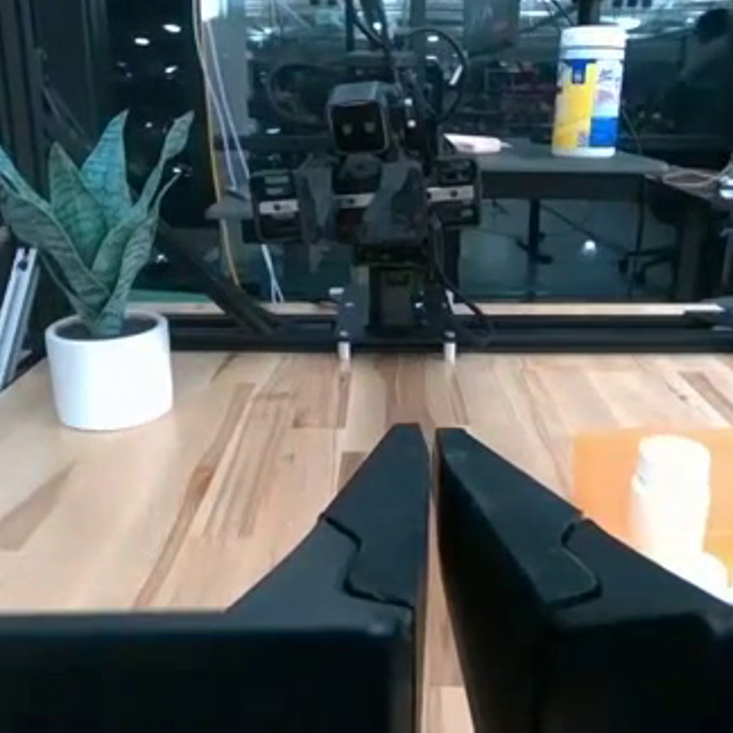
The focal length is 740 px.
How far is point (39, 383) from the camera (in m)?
0.677
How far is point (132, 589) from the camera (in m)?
0.399
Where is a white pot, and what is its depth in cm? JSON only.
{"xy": [111, 374], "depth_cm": 57.3}
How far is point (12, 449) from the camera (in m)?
0.553
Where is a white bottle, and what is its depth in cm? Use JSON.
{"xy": [675, 460], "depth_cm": 38.2}
